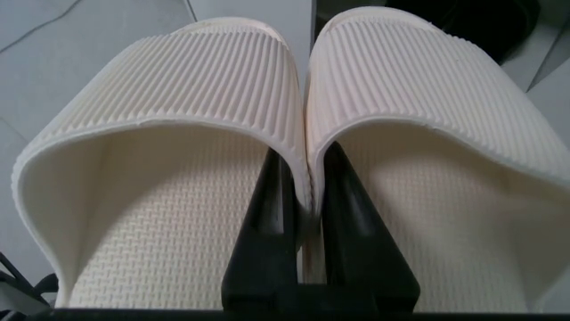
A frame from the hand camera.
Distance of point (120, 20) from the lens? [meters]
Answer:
1.049
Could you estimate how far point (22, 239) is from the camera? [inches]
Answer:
30.7
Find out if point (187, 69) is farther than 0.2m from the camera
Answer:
No.
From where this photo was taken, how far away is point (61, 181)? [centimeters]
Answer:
10.9
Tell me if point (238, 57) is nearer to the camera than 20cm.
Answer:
Yes.
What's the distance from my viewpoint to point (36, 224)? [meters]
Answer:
0.101
